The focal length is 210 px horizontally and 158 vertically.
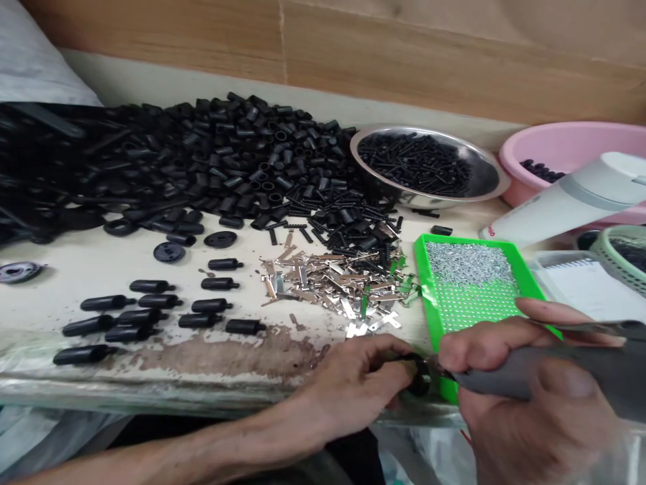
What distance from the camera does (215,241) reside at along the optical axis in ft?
0.969

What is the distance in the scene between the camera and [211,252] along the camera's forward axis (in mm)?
296

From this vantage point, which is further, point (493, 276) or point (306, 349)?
point (493, 276)

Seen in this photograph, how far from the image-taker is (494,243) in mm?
304

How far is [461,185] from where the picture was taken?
0.398 metres

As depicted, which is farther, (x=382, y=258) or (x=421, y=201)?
(x=421, y=201)

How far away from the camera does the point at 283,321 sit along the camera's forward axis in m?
0.245

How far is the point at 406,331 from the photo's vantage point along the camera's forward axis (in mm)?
244

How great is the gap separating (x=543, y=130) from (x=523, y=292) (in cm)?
42.1

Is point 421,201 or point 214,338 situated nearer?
point 214,338

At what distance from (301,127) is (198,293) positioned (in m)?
0.416

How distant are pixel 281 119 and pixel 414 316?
19.25 inches

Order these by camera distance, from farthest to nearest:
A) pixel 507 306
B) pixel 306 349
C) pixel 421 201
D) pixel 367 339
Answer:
pixel 421 201
pixel 507 306
pixel 306 349
pixel 367 339

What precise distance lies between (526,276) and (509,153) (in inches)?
11.25

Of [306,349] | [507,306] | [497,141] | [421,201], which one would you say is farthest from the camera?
[497,141]

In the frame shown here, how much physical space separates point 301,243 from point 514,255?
0.311 meters

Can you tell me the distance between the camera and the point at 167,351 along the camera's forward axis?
0.735 feet

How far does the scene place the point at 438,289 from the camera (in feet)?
0.880

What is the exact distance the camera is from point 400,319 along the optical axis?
0.250 m

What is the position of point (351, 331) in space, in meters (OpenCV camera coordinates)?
(0.034, 0.135, 0.240)

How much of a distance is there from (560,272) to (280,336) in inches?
15.02

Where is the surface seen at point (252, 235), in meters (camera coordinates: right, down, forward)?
(-0.102, -0.014, 0.317)

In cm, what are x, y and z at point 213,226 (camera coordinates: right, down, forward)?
(-16.1, -3.1, 32.3)
